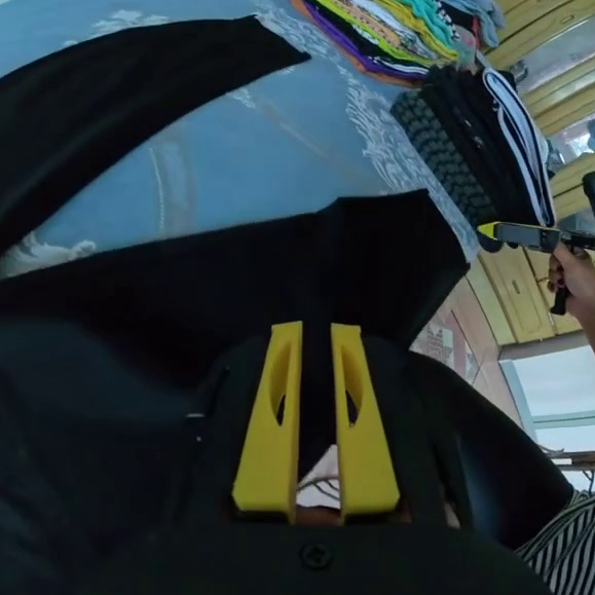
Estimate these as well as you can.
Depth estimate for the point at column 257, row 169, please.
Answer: The camera is 367 mm from the point at column 257, row 169.
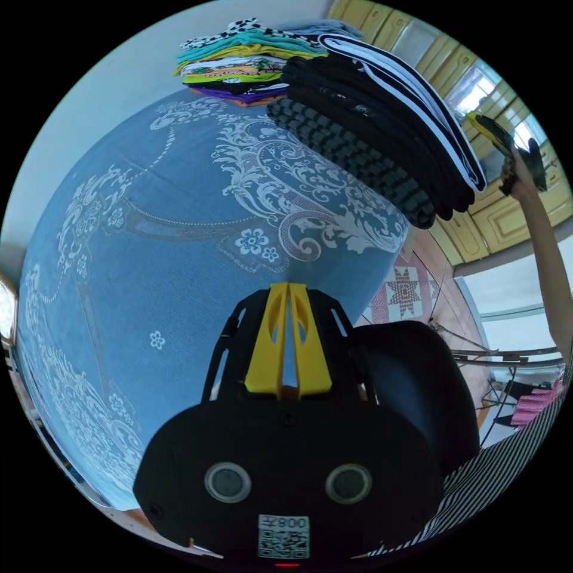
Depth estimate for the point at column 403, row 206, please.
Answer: The camera is 205 mm from the point at column 403, row 206.
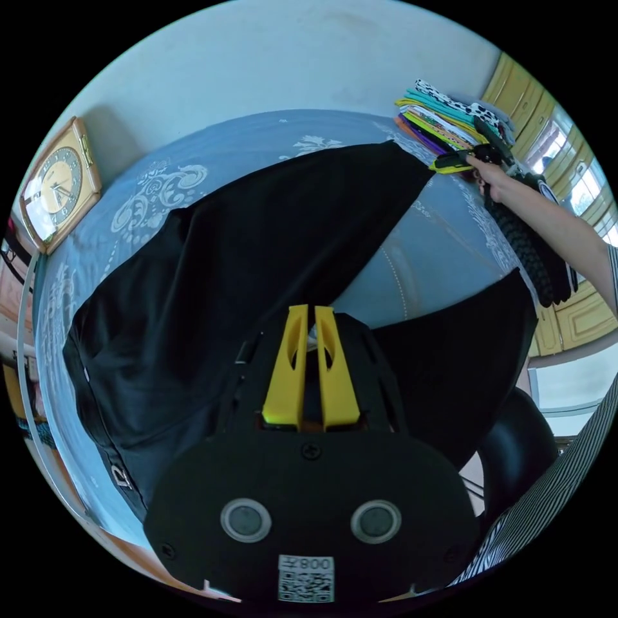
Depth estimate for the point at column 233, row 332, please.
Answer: The camera is 210 mm from the point at column 233, row 332.
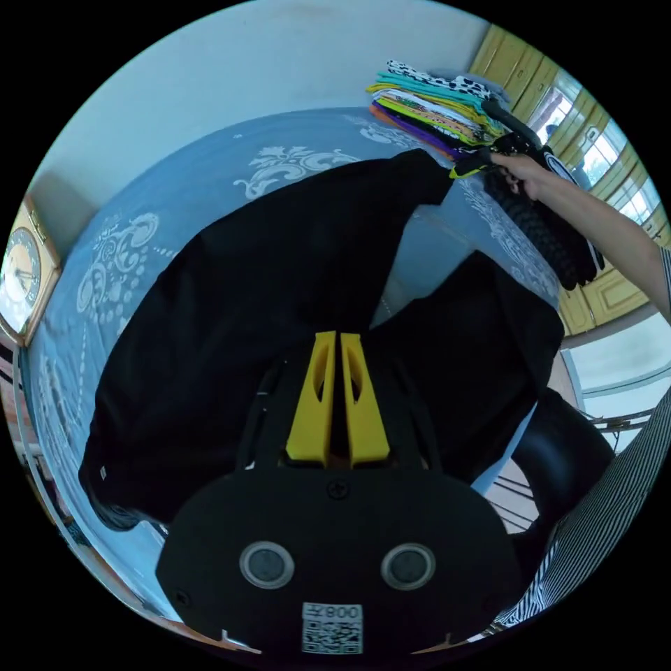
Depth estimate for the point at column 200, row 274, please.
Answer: The camera is 235 mm from the point at column 200, row 274.
